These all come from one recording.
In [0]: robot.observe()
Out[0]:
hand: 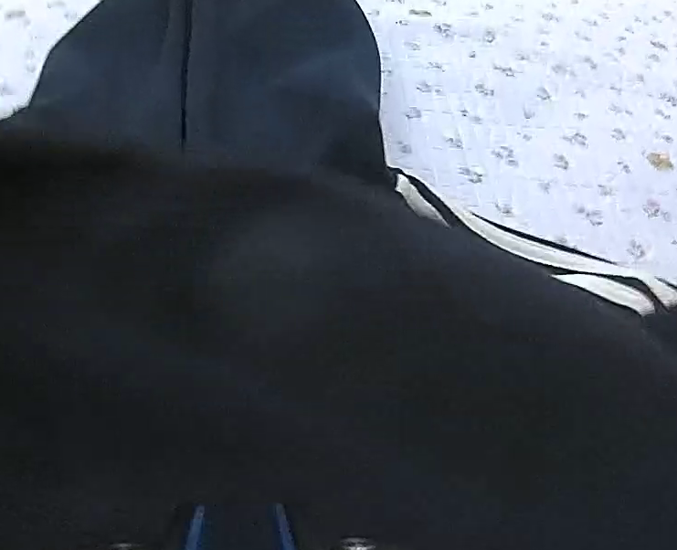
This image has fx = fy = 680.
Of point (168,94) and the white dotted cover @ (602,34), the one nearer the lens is point (168,94).
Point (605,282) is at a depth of 303 mm.
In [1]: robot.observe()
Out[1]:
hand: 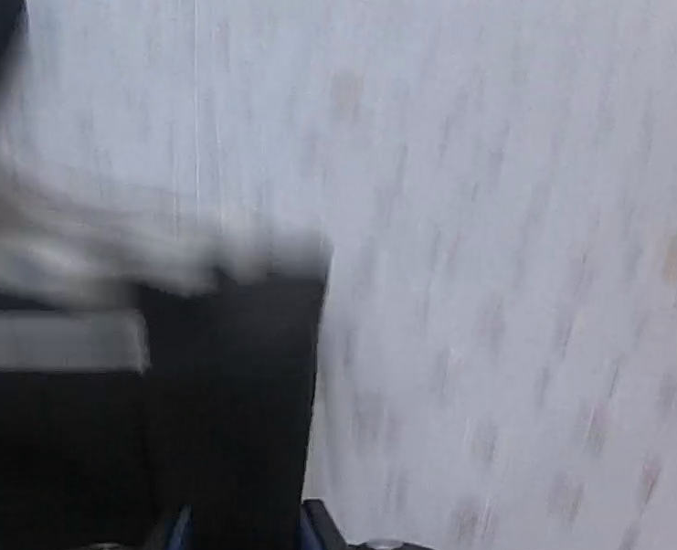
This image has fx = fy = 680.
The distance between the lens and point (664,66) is 531 mm.
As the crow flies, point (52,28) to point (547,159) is 338 mm.
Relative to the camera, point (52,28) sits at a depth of 420 mm.
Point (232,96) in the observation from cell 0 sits 367 mm from the camera.
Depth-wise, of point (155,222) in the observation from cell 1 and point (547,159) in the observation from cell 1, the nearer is point (155,222) in the observation from cell 1.
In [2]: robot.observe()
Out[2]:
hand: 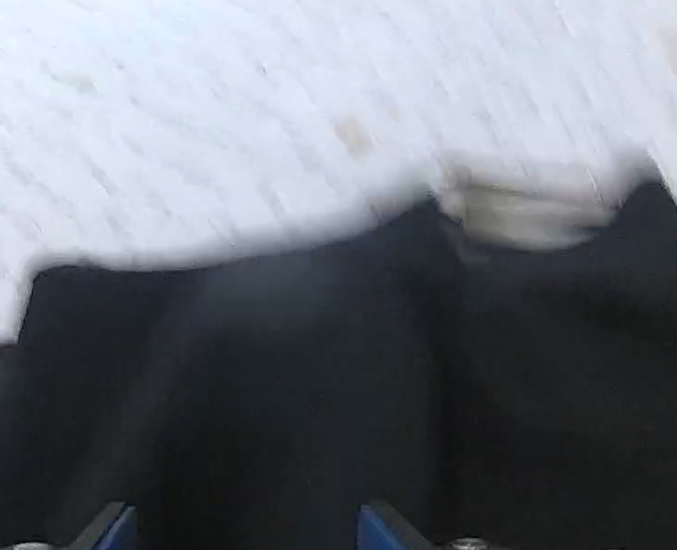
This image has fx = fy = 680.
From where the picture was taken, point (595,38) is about 450 mm away.
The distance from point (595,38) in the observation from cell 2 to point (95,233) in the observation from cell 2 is 402 mm.
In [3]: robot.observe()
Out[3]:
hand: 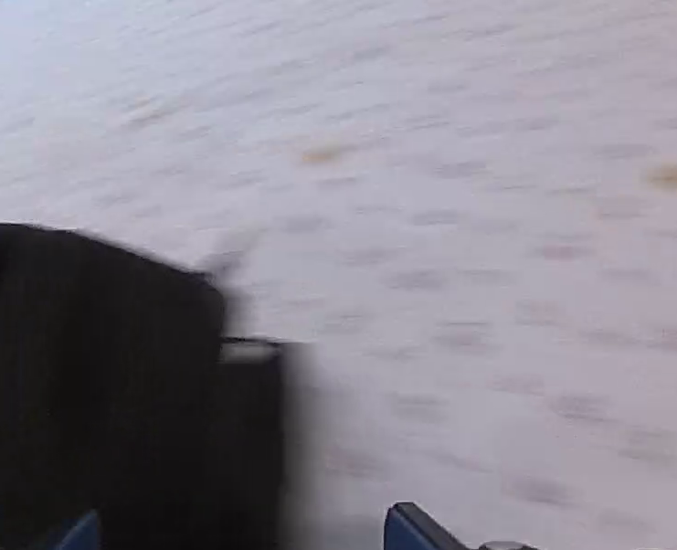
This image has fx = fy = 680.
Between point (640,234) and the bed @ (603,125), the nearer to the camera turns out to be point (640,234).
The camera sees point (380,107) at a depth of 458 mm.
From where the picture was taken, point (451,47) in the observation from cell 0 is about 484 mm away.
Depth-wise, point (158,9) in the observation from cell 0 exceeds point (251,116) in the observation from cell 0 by 68 mm.
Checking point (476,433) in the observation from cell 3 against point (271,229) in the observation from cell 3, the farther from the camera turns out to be point (271,229) in the observation from cell 3.
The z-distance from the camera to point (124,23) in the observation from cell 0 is 417 mm.
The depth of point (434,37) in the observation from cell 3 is 490 mm.
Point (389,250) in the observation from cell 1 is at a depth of 321 mm.
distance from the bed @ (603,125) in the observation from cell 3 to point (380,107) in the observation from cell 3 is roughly 155 mm
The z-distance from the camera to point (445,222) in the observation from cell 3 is 370 mm.
